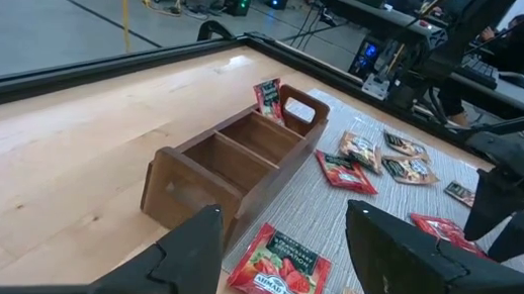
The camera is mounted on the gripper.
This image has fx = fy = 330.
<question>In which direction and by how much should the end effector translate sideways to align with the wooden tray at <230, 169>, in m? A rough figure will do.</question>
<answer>For the wooden tray at <230, 169>: 0.03 metres to the left.</answer>
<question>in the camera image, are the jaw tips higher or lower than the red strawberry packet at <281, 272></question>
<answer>In the camera image, the jaw tips appear higher than the red strawberry packet at <281, 272>.</answer>
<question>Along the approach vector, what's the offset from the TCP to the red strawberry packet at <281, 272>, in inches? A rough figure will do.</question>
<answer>Still 4 inches.</answer>
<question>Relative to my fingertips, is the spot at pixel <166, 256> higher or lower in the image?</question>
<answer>In the image, the spot at pixel <166, 256> appears lower than the fingertips.</answer>
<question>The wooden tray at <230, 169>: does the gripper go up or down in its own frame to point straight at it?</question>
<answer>To aim directly at the wooden tray at <230, 169>, the end effector must shift, in its own frame, down.</answer>
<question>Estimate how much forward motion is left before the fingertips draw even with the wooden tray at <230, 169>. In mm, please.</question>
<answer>About 183 millimetres.</answer>
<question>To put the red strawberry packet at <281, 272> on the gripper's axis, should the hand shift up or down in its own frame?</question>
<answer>In gripper coordinates, pointing straight at the red strawberry packet at <281, 272> requires the gripper to move down.</answer>
